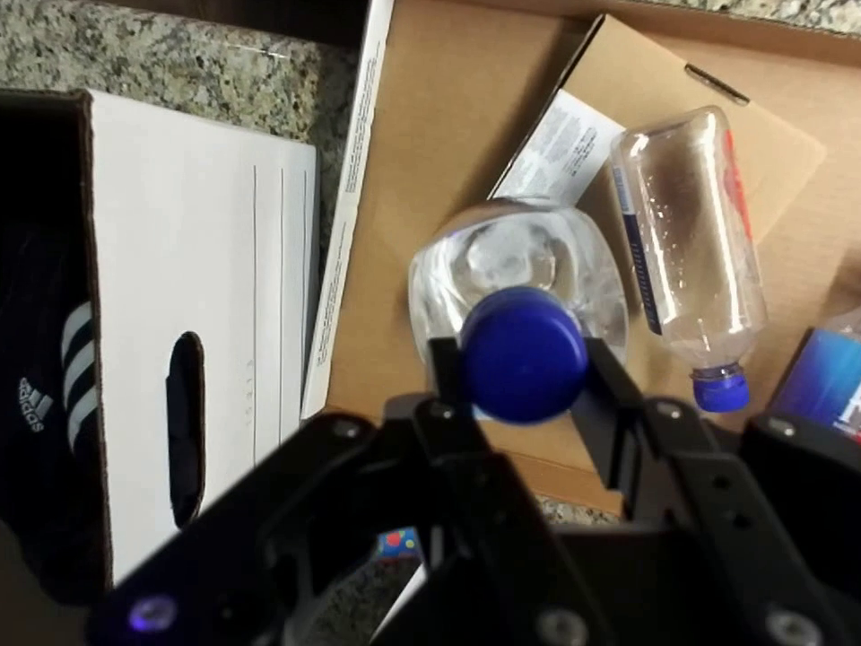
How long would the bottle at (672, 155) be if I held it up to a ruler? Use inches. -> 7.0
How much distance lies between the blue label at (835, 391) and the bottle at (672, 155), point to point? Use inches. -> 7.2
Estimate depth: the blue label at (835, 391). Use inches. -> 16.0
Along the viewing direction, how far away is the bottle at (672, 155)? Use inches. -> 14.7
